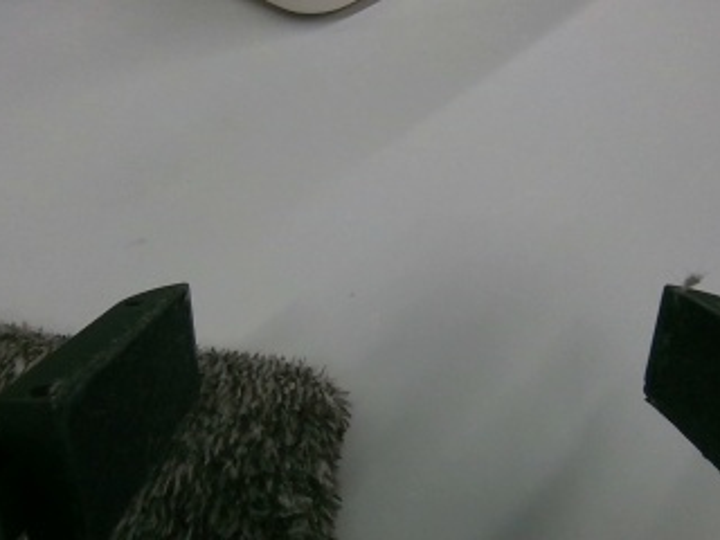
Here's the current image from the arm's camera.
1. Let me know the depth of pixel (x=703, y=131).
That's 190 mm.
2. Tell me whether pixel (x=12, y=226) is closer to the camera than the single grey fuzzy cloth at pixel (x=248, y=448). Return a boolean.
false
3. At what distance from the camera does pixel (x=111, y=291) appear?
Pixel (x=111, y=291) sits about 169 mm away.
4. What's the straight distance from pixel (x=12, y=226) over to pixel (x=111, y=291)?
About 58 mm, straight-line.
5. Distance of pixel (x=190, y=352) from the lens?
About 89 mm from the camera.
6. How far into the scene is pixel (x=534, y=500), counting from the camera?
Somewhere near 121 mm.
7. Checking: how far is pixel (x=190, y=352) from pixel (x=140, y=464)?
It comes to 22 mm.
